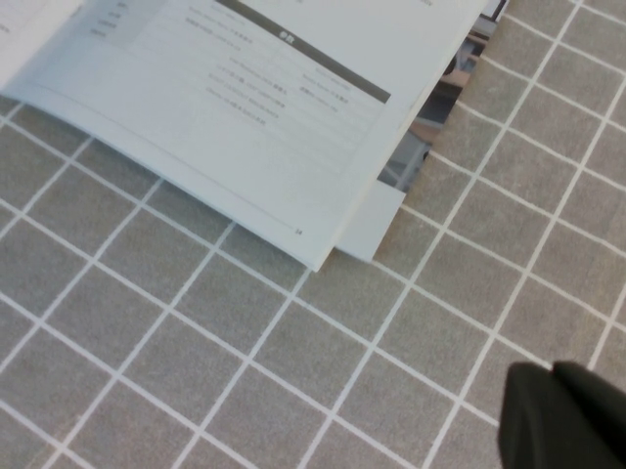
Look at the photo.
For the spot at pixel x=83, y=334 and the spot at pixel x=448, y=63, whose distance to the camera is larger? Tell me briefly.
The spot at pixel x=448, y=63 is further away.

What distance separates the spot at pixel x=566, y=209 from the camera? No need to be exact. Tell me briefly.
Around 33 centimetres.

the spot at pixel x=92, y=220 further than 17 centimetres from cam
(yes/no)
yes

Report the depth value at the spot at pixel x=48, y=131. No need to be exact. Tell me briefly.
33 centimetres or so.

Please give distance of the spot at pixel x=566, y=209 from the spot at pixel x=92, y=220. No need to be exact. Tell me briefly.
About 26 centimetres, straight-line.

